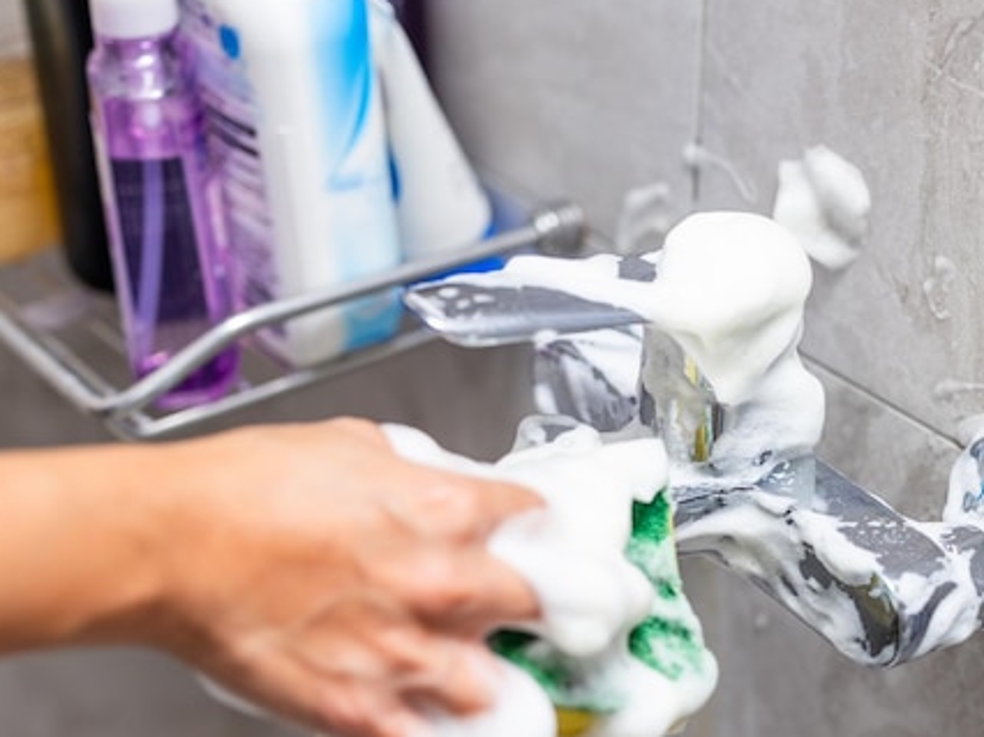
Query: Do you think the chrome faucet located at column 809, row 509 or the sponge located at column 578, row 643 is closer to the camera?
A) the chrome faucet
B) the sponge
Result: B) the sponge
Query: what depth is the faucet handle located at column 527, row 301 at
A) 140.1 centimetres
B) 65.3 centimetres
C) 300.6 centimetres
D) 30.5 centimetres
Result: B) 65.3 centimetres
